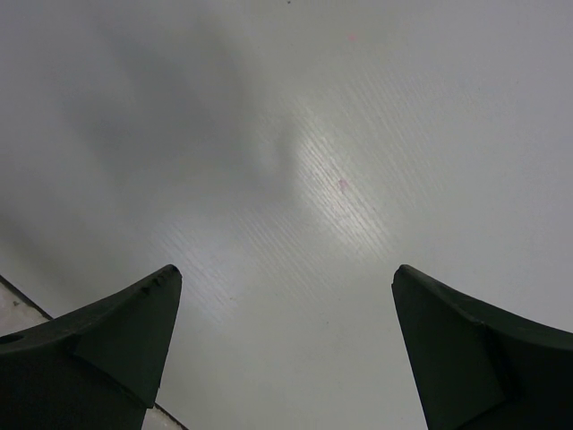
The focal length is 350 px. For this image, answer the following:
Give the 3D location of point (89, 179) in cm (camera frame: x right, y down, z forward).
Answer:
(-15.2, -2.8, 26.3)

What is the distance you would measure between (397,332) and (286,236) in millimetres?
150

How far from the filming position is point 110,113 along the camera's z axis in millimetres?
252

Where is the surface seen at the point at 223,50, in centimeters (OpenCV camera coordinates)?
(-4.8, -11.9, 24.9)

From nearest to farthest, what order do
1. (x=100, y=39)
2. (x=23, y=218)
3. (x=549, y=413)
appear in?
(x=549, y=413)
(x=100, y=39)
(x=23, y=218)

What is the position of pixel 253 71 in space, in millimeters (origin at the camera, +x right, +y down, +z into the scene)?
(-27, -106, 255)

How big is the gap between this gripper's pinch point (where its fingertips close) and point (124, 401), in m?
0.073

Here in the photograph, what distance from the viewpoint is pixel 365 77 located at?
0.266 m

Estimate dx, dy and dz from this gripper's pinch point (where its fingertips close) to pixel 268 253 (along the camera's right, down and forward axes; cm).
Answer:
(-1.7, 0.8, 15.0)

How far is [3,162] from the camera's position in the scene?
0.829 feet

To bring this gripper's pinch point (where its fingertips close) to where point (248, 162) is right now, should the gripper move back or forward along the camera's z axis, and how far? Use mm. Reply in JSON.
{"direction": "forward", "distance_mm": 125}

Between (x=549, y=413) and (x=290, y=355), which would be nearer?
(x=549, y=413)

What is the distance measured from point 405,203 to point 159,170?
7.94 inches

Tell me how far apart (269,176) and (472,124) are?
0.171 meters

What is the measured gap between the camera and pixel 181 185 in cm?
27.3

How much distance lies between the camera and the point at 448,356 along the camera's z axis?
0.097 meters

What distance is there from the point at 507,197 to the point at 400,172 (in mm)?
105

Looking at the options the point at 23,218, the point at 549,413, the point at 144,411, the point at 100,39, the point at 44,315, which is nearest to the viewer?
the point at 549,413

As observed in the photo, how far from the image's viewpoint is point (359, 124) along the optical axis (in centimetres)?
27.6

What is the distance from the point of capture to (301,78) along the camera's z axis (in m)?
0.261

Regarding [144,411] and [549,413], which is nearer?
[549,413]

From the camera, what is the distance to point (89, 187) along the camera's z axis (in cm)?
26.5

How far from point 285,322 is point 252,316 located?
3.1 centimetres

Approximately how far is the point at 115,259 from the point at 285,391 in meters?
0.202

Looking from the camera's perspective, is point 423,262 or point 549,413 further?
point 423,262

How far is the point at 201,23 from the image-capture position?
0.242m

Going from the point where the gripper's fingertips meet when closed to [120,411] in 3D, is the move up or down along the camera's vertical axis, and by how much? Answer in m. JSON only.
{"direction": "down", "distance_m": 0.029}
